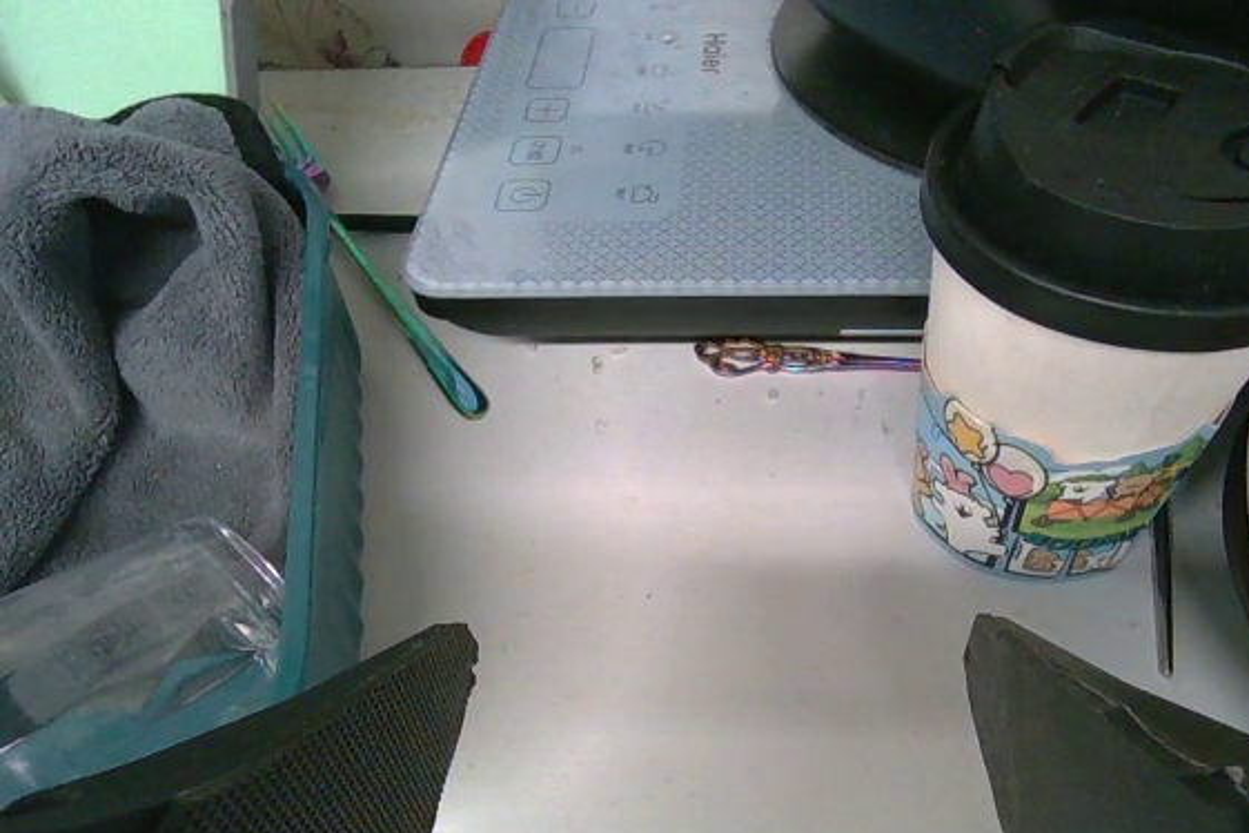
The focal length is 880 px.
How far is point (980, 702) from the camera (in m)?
0.145
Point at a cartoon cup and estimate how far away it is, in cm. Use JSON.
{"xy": [1149, 206], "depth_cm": 15.6}
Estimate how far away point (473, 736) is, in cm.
23.5
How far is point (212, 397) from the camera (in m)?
0.261
